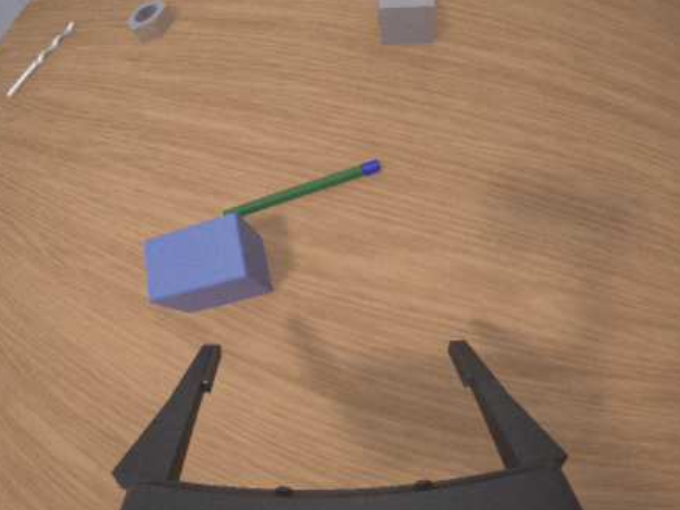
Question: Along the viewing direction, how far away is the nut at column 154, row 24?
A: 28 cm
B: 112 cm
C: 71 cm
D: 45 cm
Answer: A

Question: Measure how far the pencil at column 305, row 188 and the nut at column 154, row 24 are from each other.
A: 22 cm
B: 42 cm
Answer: A

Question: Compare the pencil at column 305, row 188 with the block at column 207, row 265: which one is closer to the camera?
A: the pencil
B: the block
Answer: B

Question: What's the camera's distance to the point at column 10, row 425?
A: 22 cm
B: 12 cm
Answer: A

